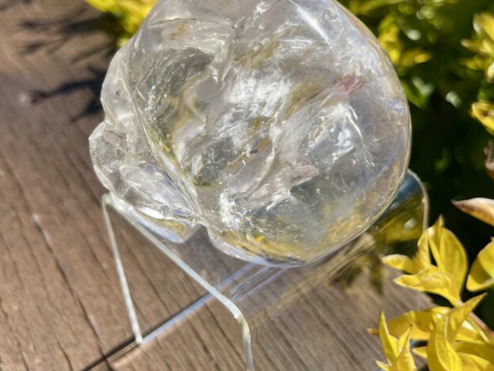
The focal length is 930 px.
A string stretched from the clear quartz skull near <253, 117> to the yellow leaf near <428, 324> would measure 8.8 centimeters.
